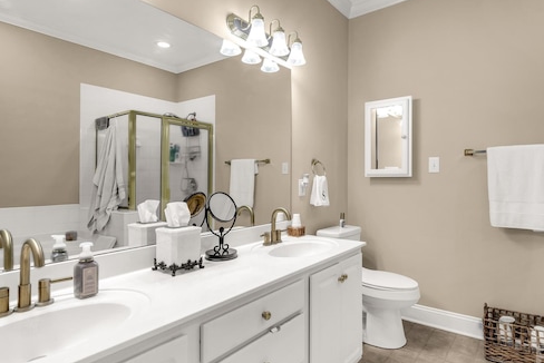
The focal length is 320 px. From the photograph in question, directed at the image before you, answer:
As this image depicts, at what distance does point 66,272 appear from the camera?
47.2 inches

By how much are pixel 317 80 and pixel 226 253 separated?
157 cm

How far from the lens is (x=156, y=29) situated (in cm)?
150

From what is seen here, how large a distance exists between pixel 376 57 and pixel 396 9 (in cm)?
40

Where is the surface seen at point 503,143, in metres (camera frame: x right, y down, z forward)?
(1.60, -0.27, 2.12)

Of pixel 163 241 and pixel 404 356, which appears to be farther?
pixel 404 356

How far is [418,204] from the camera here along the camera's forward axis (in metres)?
2.50

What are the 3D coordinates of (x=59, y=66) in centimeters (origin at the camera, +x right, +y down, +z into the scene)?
(-75, -41, 119)

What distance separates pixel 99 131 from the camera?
129 centimetres

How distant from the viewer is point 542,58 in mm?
1979

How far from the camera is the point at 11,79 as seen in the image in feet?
3.56

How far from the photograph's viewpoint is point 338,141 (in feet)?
9.09

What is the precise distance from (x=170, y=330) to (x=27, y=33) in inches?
41.8

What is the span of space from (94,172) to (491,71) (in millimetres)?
2507

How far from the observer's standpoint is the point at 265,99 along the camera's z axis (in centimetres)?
208

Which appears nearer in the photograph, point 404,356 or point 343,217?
point 404,356

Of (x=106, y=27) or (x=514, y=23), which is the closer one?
(x=106, y=27)

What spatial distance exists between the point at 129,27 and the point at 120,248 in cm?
93

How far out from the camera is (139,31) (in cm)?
144

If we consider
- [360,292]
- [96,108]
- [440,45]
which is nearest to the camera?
[96,108]

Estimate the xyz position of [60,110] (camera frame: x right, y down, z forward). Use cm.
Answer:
(-74, -25, 119)

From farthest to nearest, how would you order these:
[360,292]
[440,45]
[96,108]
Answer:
[440,45] > [360,292] > [96,108]

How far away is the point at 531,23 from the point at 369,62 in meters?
1.14
